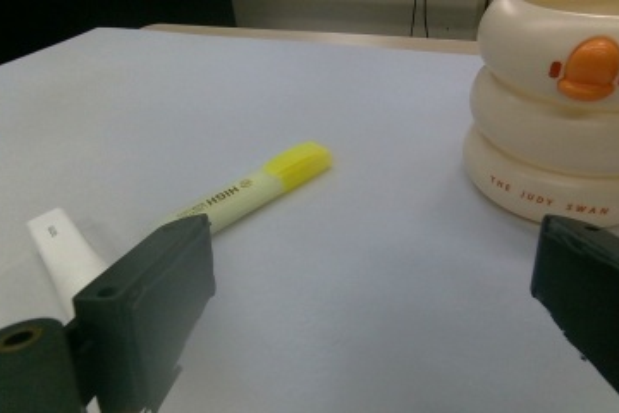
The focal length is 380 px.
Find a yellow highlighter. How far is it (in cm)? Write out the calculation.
Location: (257, 184)
Opposite edges: (240, 181), (255, 208)
Size in the image = √((255 − 240)² + (208 − 181)²) = 31 px
Physical size ≈ 1.9 cm
Distance from the camera = focal length × physical size ÷ size in the image = 380 × 1.9 ÷ 31 = 23.3 cm
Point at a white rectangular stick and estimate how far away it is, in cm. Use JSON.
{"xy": [64, 253], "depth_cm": 18.0}
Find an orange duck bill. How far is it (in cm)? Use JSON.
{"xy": [594, 69], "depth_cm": 13.3}
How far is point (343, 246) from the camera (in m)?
0.195
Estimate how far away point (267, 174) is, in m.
0.226
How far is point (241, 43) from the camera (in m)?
0.461
